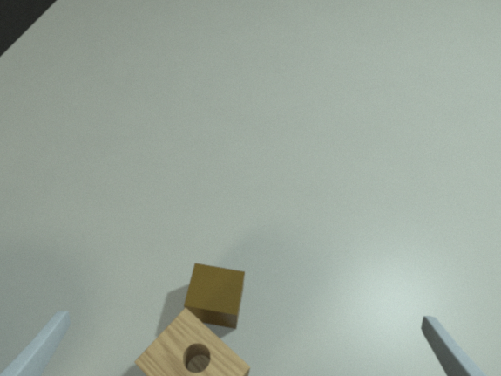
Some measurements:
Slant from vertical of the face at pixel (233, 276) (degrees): 90
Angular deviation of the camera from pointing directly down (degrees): 35
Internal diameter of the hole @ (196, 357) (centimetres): 1.9
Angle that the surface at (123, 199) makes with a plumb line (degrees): 90
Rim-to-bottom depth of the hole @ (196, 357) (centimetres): 3.6
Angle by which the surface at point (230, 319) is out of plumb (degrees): 0
